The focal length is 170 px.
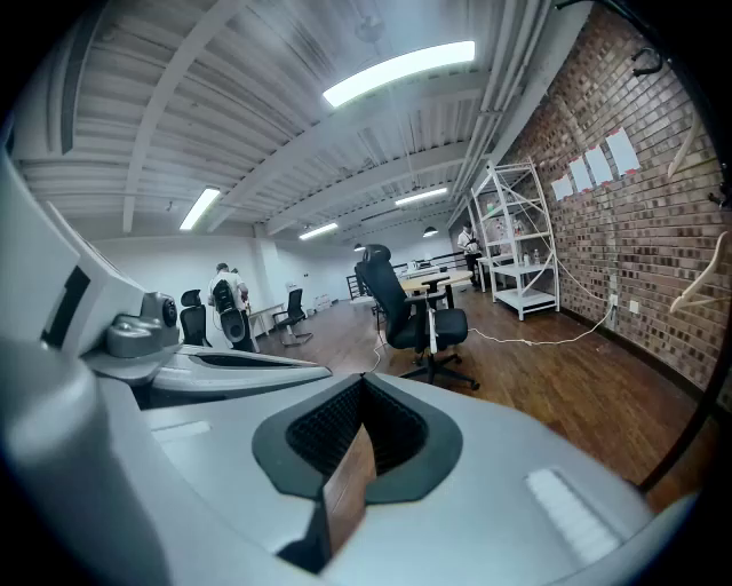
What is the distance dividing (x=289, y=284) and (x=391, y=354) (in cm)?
406.1

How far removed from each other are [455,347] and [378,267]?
1257 mm

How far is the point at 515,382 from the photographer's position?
94.5cm

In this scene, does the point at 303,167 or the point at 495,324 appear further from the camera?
the point at 303,167

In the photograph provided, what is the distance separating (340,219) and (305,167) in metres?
2.90

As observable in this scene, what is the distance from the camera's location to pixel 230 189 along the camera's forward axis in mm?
2376

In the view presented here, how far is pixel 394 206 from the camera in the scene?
16.351 ft

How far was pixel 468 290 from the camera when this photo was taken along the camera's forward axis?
3857 mm

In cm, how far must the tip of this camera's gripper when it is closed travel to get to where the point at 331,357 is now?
235.5

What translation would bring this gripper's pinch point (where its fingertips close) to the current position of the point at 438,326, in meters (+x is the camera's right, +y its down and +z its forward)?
(0.502, 0.196, 0.981)

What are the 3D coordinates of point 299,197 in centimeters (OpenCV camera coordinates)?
(-145.6, -206.1, 350.6)

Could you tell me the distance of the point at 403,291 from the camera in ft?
4.82

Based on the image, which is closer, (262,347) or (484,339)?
(484,339)

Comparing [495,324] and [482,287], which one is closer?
[495,324]

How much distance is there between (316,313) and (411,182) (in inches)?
197.16

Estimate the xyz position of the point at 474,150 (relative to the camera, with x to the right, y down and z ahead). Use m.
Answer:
(1.879, -2.372, 2.200)

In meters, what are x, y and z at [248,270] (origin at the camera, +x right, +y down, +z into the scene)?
(-2.904, -0.469, 3.907)

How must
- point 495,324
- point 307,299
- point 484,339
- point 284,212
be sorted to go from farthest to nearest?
1. point 307,299
2. point 284,212
3. point 495,324
4. point 484,339

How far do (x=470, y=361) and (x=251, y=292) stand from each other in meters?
4.62

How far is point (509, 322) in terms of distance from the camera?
1806 mm

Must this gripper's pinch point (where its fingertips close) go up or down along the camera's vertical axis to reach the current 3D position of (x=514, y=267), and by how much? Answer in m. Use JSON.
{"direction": "up", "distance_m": 0.372}

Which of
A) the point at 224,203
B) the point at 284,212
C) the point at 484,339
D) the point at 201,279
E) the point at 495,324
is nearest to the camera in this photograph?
the point at 484,339

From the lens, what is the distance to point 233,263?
11.646 feet

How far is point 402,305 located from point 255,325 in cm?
406.7

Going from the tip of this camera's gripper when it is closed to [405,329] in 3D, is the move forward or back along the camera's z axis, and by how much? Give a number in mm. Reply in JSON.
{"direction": "forward", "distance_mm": 1140}

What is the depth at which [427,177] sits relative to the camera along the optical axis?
12.456ft

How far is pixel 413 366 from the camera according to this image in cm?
159.0
